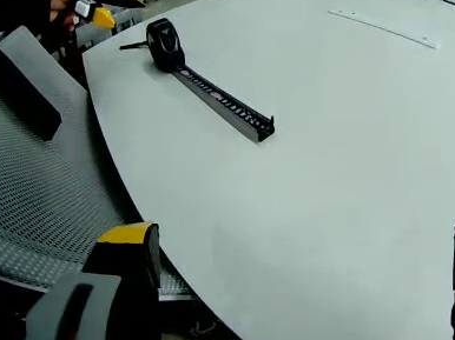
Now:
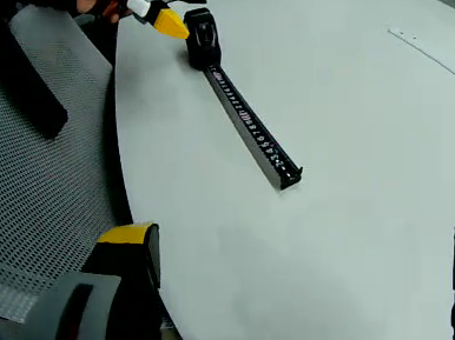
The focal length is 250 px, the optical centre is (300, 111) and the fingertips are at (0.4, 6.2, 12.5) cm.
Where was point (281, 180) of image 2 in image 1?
[257, 133]
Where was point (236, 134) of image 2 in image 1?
[212, 112]
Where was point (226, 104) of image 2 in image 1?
[198, 91]
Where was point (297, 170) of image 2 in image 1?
[269, 120]
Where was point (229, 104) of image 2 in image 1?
[200, 90]
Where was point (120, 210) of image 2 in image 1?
[120, 197]
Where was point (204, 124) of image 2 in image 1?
[182, 110]
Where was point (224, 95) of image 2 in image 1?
[194, 86]
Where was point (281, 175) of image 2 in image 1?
[257, 129]
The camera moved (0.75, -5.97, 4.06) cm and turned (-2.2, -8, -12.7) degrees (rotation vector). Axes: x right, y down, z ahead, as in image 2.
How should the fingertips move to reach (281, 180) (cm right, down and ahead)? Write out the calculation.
Same point in image 1: (257, 133)
Lens distortion: small
Corrected for the turn = (257, 133) rotated by (2.2, 8, 12.7) degrees = (289, 117)
Parallax in y = 117 - 180 = -63 px
Pixels from centre = 117 - 111 = 6 px
Depth = (focal length × move down - pixels from centre × move ahead) / parallax = (250 × (-5.97) - 6 × 4.06) / (-63) = (-1492.5 - 24.36) / (-63) = -1516.86 / (-63) = 24.1 cm
Right of the camera ≈ -1.9 cm
Down from the camera ≈ 6.9 cm
From the fingertips = (right, down, depth) - fingertips = (-1.9, 6.9, 24.1) - (0.4, 6.2, 12.5) = (-2.3, 0.7, 11.6) cm
Would closing now pinch that exact spot? no
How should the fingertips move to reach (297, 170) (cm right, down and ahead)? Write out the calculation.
Same point in image 1: (269, 120)
Lens distortion: small
Corrected for the turn = (269, 120) rotated by (2.2, 8, 12.7) degrees = (304, 107)
Parallax in y = 107 - 170 = -63 px
Pixels from centre = 107 - 111 = -4 px
Depth = (focal length × move down - pixels from centre × move ahead) / parallax = (250 × (-5.97) - (-4) × 4.06) / (-63) = (-1492.5 - (-16.24)) / (-63) = -1476.26 / (-63) = 23.4 cm
Right of the camera = (x - centre x) × depth / focal length = (297 - 300) × 23.4 / 250 = -0.3 cm
Down from the camera = (y - centre y) × depth / focal length = (170 - 111) × 23.4 / 250 = 5.5 cm
From the fingertips = (right, down, depth) - fingertips = (-0.3, 5.5, 23.4) - (0.4, 6.2, 12.5) = (-0.7, -0.7, 10.9) cm
Would closing now pinch that exact spot? no
